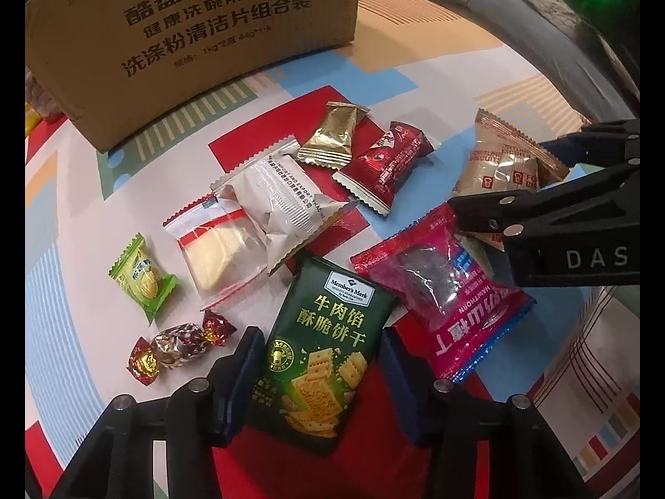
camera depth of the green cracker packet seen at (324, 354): 107 millimeters
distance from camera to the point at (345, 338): 109 millimeters
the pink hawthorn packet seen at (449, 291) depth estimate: 101 millimeters
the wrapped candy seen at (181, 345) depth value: 104 millimeters
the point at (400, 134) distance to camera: 138 millimeters
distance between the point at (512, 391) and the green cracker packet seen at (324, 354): 111 millimeters
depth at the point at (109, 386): 105 millimeters
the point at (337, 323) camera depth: 111 millimeters
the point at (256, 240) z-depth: 125 millimeters
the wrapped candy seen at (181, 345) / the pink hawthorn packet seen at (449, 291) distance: 116 millimeters
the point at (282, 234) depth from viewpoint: 111 millimeters
